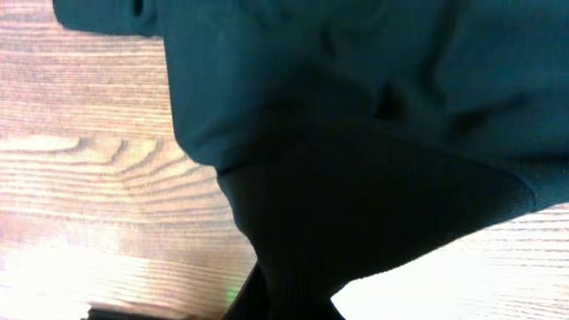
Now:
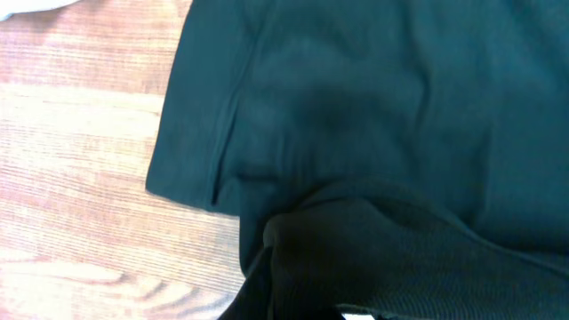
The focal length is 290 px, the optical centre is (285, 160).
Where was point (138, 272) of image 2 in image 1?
[94, 134]
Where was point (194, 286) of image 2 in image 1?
[157, 139]
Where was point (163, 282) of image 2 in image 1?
[123, 140]
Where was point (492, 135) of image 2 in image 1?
out of view
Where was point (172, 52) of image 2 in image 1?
out of view
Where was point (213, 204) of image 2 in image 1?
[148, 30]
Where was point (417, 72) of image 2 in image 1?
out of view
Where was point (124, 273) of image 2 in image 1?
[80, 138]
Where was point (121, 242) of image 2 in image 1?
[64, 103]
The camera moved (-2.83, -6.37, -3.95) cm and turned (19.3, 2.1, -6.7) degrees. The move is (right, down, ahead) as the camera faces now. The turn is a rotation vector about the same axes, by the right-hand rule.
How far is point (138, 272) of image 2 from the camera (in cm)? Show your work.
In image 1: (94, 134)
Lens distortion: small
With the camera's turn undone = (94, 134) rotated by (-19.3, -2.1, 6.7) degrees = (74, 209)
Parallax in x = 74 − 138 = -64 px
Pixels from centre = 74 − 285 = -211 px
Depth = (focal length × move right − pixels from centre × move ahead) / parallax = (290 × (-2.83) − (-211) × (-3.95)) / (-64) = (-820.7 − 833.45) / (-64) = -1654.15 / (-64) = 25.8 cm
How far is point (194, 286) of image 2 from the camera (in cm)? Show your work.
In image 1: (157, 139)
Lens distortion: small
With the camera's turn undone = (157, 139) rotated by (-19.3, -2.1, 6.7) degrees = (138, 222)
Parallax in y = 222 − 286 = -64 px
Pixels from centre = 222 − 160 = 62 px
Depth = (focal length × move down − pixels from centre × move ahead) / parallax = (290 × (-6.37) − 62 × (-3.95)) / (-64) = (-1847.3 − (-244.9)) / (-64) = -1602.4 / (-64) = 25.0 cm
